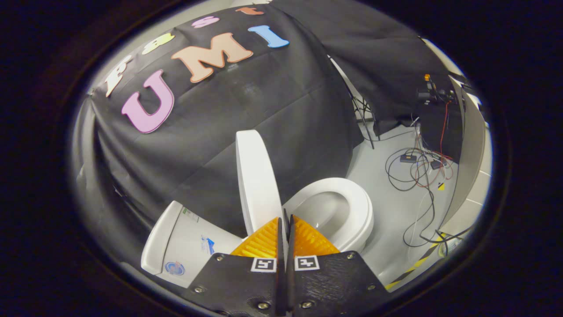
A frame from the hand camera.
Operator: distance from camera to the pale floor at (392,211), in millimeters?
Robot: 598 mm
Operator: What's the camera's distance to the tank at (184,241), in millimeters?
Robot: 247 mm
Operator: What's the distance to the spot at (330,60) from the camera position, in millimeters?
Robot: 720 mm
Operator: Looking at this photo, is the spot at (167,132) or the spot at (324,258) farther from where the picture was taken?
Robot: the spot at (167,132)
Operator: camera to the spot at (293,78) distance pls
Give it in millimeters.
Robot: 661 mm
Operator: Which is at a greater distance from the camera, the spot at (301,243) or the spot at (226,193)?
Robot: the spot at (226,193)
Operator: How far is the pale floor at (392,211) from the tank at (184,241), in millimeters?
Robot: 929 mm
